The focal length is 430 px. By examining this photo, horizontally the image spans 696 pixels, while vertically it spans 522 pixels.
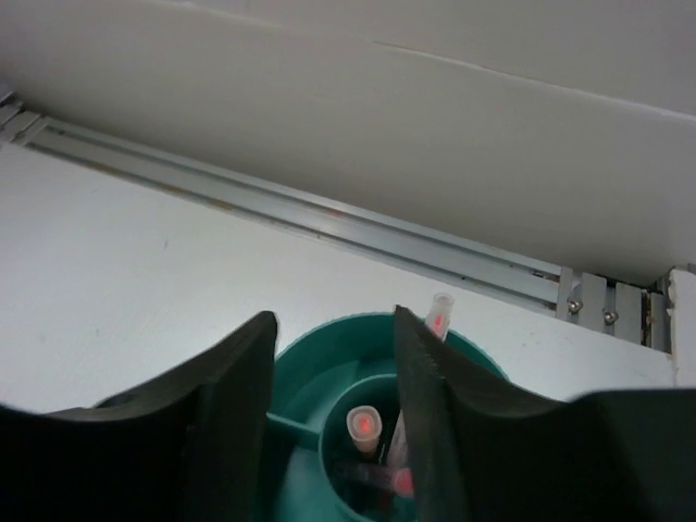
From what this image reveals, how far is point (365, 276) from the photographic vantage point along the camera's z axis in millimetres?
363

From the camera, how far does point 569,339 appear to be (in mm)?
333

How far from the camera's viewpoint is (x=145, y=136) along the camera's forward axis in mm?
476

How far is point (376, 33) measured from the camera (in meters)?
0.289

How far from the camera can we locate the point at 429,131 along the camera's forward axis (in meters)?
0.339

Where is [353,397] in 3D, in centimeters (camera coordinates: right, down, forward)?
(0.2, 6.3, 20.3)

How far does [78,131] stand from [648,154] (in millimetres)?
546

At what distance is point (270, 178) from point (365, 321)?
0.871ft

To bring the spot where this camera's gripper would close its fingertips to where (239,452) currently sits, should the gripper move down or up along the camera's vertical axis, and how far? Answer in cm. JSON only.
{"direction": "down", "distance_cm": 2.5}

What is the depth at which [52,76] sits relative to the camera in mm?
450

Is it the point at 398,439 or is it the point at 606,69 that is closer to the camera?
the point at 398,439

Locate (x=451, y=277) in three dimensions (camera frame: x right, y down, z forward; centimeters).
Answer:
(9.1, 1.2, 38.7)

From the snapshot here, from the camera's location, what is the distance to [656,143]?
0.930 ft

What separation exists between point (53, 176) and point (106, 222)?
8.8 centimetres

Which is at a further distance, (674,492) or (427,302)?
(427,302)

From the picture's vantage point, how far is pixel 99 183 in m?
0.416

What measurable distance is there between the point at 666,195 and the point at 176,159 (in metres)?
0.445

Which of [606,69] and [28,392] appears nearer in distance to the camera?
[606,69]

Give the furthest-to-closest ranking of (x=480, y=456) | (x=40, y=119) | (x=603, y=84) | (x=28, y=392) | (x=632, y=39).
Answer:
(x=40, y=119) > (x=28, y=392) > (x=603, y=84) > (x=632, y=39) > (x=480, y=456)

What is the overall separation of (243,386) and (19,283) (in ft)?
1.176

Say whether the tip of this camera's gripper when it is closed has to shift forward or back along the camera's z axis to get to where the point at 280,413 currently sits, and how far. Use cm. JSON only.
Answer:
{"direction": "forward", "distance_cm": 8.1}

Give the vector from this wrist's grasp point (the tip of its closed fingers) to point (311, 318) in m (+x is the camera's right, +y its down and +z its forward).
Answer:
(-0.025, 0.024, 0.194)

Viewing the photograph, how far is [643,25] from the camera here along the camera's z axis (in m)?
0.234

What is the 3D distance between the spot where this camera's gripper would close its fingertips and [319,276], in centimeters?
21.5

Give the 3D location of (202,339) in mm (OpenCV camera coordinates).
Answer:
(-114, 59, 332)

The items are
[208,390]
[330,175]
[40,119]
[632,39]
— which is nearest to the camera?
[208,390]

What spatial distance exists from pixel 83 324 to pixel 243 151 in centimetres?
21.6
